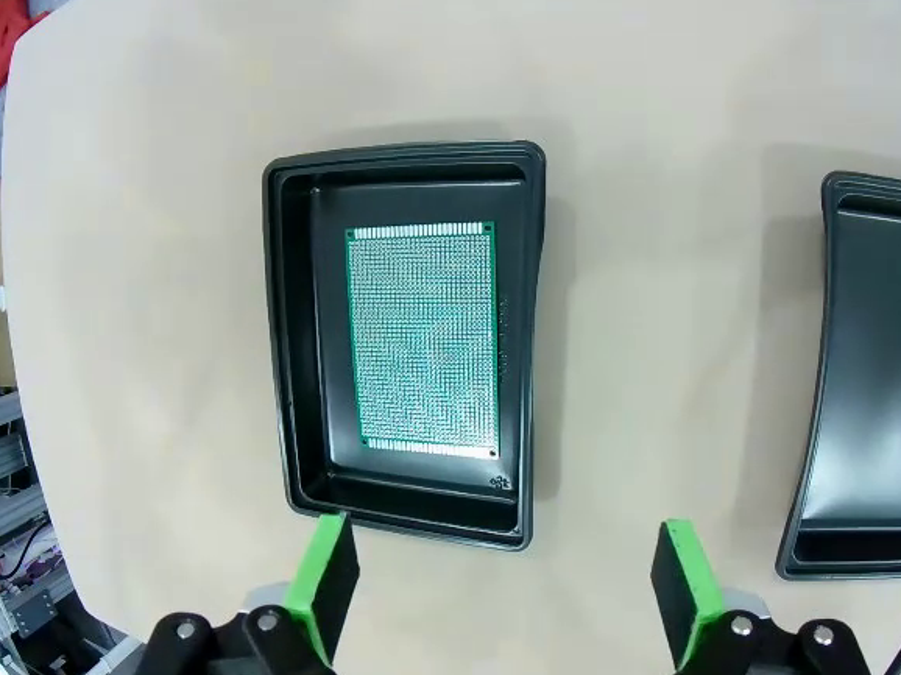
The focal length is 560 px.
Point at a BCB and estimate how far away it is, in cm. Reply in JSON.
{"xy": [423, 337], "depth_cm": 28.2}
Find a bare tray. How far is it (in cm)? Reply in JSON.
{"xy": [895, 392], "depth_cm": 23.2}
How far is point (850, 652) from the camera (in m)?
0.077
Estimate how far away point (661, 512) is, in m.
0.278
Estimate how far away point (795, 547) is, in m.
0.245
